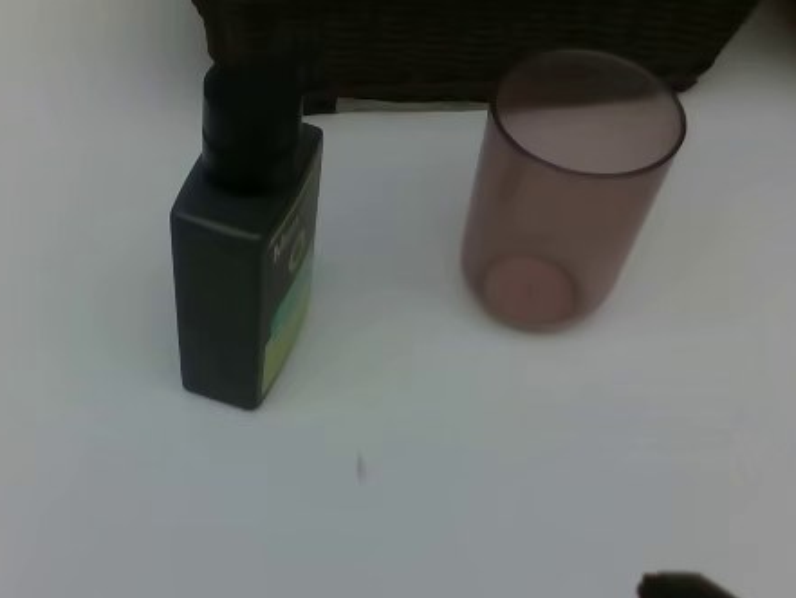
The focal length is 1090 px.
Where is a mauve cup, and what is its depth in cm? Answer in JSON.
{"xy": [567, 188], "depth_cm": 37.8}
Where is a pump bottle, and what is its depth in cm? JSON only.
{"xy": [244, 261], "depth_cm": 34.7}
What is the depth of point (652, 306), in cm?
46.2
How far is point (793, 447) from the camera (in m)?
0.420
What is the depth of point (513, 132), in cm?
40.6
